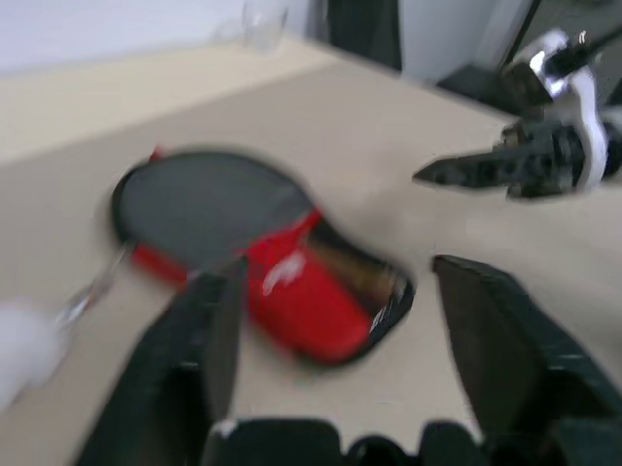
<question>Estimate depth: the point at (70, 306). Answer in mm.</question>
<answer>254 mm</answer>
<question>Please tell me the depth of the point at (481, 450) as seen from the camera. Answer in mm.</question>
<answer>60 mm</answer>
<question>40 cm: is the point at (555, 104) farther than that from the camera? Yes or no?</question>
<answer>no</answer>
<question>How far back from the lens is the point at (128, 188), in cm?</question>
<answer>34.2 cm</answer>
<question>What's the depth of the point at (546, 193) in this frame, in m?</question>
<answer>0.285 m</answer>
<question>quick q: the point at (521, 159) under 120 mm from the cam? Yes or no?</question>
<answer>no</answer>
